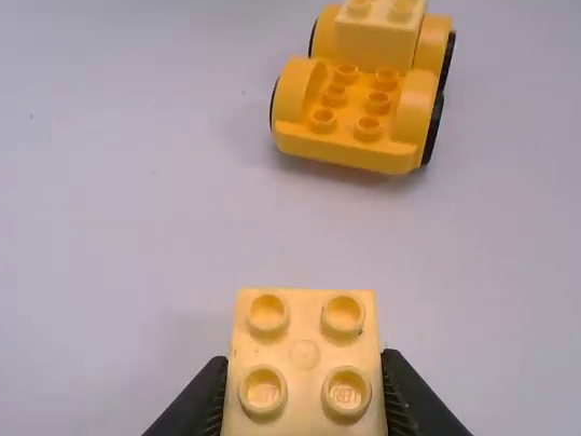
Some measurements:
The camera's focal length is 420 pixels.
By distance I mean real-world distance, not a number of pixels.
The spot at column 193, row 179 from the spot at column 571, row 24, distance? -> roughly 231 millimetres
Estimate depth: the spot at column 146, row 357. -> roughly 122 millimetres
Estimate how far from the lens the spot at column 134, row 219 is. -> roughly 156 millimetres
